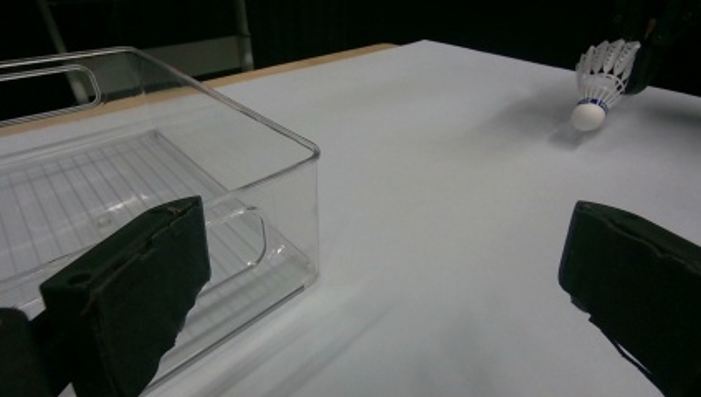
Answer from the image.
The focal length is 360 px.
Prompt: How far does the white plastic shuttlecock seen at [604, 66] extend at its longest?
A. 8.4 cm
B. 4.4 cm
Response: A

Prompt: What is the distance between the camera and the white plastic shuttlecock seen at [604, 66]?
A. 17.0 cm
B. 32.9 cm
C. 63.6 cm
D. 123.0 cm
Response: B

